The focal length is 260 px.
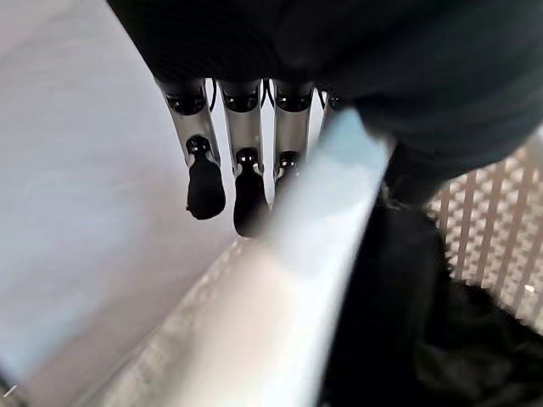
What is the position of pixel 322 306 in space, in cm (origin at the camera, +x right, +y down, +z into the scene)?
(1.3, 2.5, 7.6)

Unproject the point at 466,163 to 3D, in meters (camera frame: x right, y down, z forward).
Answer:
(0.050, -0.015, 0.070)

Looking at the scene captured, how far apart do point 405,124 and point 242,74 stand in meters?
0.040

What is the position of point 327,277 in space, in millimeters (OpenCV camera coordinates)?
(14, 17, 75)

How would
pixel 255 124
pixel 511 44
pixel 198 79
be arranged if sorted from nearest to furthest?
1. pixel 511 44
2. pixel 198 79
3. pixel 255 124

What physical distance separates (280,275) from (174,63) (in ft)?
0.206

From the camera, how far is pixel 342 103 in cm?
7.3

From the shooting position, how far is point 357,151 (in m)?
0.080

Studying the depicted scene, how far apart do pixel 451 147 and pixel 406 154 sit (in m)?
0.015

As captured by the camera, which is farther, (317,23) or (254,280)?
(254,280)

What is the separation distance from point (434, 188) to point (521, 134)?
34 millimetres

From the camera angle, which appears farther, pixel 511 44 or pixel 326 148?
pixel 326 148

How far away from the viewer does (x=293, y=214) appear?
8.3 centimetres

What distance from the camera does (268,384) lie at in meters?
0.089

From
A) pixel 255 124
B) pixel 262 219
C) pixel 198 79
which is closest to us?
pixel 198 79

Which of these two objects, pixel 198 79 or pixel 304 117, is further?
pixel 304 117

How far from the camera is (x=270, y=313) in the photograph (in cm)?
9.4

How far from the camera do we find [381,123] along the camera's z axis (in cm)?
6.5

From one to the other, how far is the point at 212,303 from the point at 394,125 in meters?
0.090

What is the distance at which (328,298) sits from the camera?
0.250 feet

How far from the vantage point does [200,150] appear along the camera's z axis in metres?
0.123

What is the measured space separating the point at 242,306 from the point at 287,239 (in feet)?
0.100

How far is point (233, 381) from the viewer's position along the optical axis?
0.291ft
